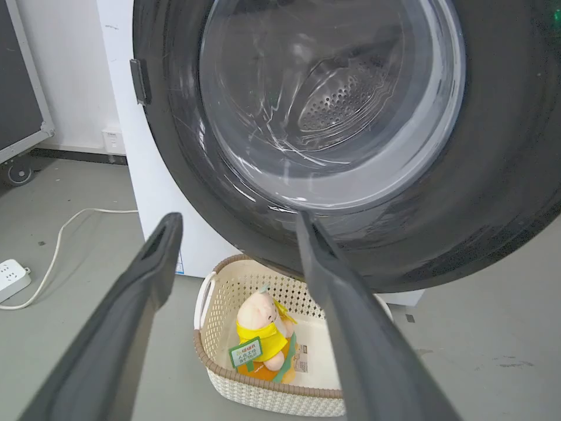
Query: How far back from the lens is the basket located at (x=249, y=397)? Measure in centimetres. No need to be exact. Answer in a sentence.
Result: By my estimate, the basket located at (x=249, y=397) is 43 centimetres from the camera.
Query: Find the distance between the sticker located at (x=300, y=358) and the camera. Measure in centimetres. No need to be exact. Answer in a sentence.
Result: The camera is separated from the sticker located at (x=300, y=358) by 56 centimetres.
Query: Not the pixel distance, the real one: how far is the sticker located at (x=300, y=358) from the basket located at (x=249, y=397)? Measure in centimetres. No need to be exact. Reply in plain English.
Result: Straight-line distance, the sticker located at (x=300, y=358) to the basket located at (x=249, y=397): 16 centimetres.
Query: Compute the depth of the plush toy located at (x=259, y=327) in camera coordinates. Measure in centimetres. No need to be exact. Answer in a sentence.
Result: The distance between the camera and the plush toy located at (x=259, y=327) comes out to 46 centimetres.
Query: Which lies at the greater depth: the spot at (x=173, y=122) or the spot at (x=170, y=403)? Answer in a sentence.
Result: When the spot at (x=173, y=122) and the spot at (x=170, y=403) are compared by camera distance, the farther is the spot at (x=170, y=403).
